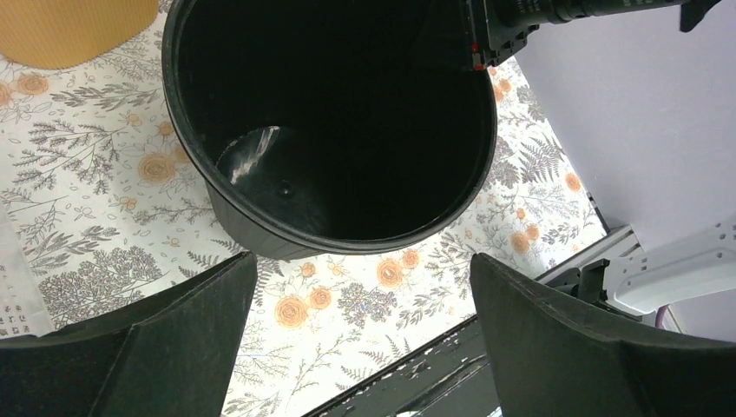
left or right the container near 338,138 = left
